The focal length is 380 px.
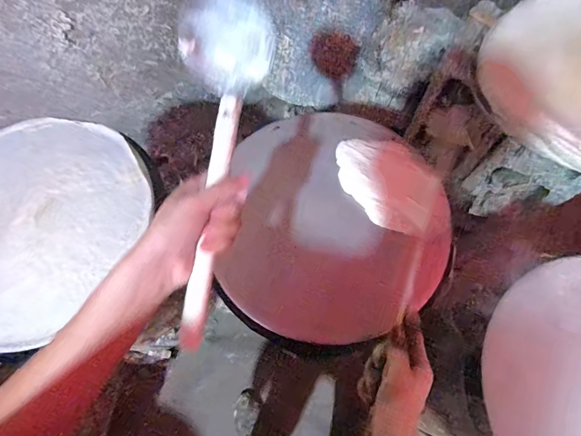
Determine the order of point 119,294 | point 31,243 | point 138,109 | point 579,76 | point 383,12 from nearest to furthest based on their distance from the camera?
point 119,294 < point 31,243 < point 579,76 < point 383,12 < point 138,109

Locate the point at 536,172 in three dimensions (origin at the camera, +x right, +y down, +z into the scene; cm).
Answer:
(54.3, -10.0, 83.6)

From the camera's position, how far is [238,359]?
1263 mm

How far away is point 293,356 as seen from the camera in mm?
1265

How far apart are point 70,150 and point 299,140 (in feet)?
1.259

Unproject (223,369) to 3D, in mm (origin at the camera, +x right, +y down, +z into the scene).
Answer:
(-219, 498, 1249)

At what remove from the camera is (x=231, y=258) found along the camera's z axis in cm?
56.8

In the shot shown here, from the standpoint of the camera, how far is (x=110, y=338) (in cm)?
30.8

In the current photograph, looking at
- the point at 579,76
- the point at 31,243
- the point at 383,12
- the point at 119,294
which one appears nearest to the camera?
the point at 119,294

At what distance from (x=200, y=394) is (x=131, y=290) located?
104.8cm

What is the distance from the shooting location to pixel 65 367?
11.71 inches

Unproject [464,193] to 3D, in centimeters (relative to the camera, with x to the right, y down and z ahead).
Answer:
(46.2, -6.5, 100.7)

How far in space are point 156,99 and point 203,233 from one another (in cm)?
100.5

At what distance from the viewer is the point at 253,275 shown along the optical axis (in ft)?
1.872

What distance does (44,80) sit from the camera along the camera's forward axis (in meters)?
0.985

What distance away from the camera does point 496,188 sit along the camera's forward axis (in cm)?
94.8

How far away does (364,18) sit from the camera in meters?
0.801

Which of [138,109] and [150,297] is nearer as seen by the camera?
[150,297]

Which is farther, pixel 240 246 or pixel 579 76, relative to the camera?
pixel 579 76

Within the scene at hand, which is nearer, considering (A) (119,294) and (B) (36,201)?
(A) (119,294)

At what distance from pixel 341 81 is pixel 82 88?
712mm

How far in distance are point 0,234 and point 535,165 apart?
3.334ft

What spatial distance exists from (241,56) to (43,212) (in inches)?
16.66
